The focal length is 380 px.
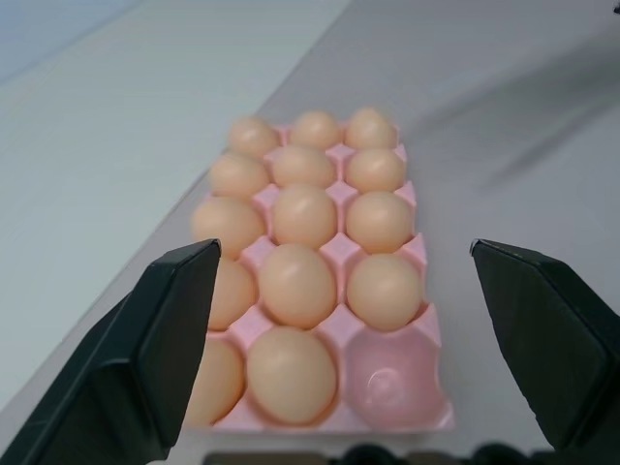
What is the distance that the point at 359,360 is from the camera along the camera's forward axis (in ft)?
0.588

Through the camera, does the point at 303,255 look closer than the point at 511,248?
No

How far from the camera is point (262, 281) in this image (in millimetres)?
187

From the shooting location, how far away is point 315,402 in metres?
0.162

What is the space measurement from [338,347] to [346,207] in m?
0.089

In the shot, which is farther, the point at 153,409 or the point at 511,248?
the point at 511,248

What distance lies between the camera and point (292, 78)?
430 mm

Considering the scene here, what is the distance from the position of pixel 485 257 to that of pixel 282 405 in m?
0.106

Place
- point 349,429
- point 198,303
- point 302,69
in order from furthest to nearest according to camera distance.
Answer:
point 302,69
point 349,429
point 198,303

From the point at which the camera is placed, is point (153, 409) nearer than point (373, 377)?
Yes

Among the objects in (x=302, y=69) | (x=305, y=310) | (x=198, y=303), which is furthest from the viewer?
(x=302, y=69)

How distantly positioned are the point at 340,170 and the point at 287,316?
11.5 cm

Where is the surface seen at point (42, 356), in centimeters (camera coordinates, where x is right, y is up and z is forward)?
(-16.1, -7.3, 22.7)

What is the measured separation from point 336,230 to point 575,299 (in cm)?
16.1

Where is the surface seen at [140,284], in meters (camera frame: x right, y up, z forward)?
(-0.032, -0.010, 0.073)

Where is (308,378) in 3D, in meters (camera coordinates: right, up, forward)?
(-0.001, -0.061, 0.164)

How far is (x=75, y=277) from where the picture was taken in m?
0.268

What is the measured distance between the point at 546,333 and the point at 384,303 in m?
0.106

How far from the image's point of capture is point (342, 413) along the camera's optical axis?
158mm

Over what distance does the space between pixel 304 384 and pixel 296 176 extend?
132 millimetres

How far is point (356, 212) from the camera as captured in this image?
0.689 ft

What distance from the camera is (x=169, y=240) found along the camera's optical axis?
0.282m

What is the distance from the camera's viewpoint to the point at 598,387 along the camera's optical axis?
2.43 inches
